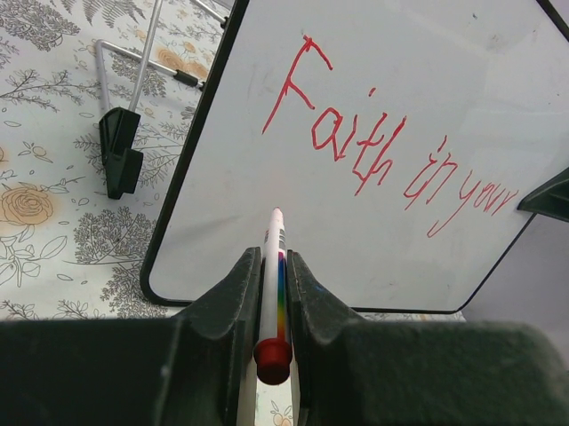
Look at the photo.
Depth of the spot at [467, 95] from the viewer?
27.1 centimeters
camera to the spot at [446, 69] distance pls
25.0 centimeters
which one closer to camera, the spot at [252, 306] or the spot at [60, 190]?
the spot at [252, 306]
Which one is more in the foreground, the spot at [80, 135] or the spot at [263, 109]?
the spot at [263, 109]
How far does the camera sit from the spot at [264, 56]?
19.5 centimeters
